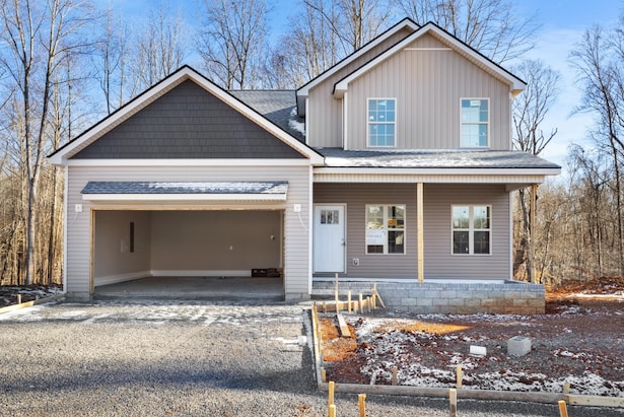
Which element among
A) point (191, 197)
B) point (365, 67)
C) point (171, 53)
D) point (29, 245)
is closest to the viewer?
point (191, 197)

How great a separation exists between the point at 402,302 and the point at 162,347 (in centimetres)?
633

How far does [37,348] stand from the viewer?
24.7 ft

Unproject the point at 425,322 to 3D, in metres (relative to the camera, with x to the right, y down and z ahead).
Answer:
(2.33, 2.33, 10.65)

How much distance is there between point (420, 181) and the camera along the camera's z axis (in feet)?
40.9

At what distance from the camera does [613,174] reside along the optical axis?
26.3m

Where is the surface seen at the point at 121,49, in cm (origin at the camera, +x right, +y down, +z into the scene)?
(-1004, -839, 2715)

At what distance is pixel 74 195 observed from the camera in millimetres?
12387

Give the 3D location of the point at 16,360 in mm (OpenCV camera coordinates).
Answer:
(-3935, 2028, 6860)

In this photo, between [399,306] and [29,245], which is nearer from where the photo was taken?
[399,306]

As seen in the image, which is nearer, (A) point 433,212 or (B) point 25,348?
(B) point 25,348

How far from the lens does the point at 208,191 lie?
473 inches

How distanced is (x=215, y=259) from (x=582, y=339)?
1172cm

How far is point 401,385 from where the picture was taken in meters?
5.96

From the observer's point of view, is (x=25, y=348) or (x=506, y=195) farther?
(x=506, y=195)

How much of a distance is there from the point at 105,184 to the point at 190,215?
5.26m

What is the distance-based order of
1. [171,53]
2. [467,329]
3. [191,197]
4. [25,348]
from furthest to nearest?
[171,53], [191,197], [467,329], [25,348]

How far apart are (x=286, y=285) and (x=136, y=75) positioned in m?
19.6

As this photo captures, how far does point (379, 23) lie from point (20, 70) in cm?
1620

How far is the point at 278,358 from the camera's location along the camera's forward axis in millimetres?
7078

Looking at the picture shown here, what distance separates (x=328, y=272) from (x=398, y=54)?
637cm

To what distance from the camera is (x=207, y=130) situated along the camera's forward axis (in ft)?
40.7

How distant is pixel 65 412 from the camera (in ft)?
16.4
